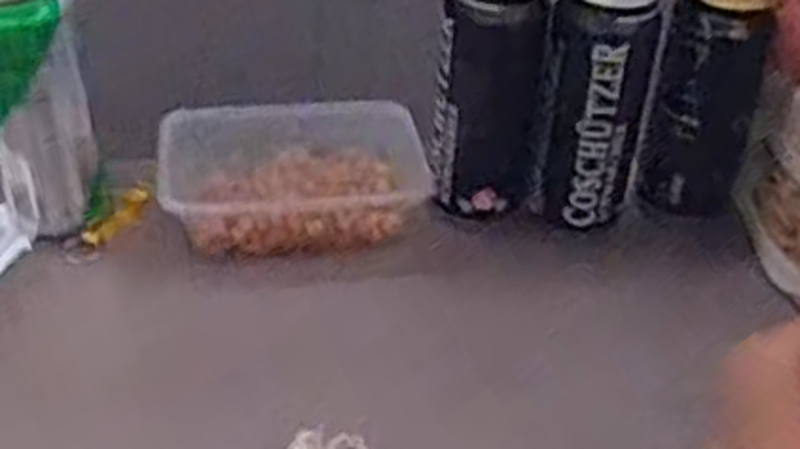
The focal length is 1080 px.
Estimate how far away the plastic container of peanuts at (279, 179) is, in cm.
70.6
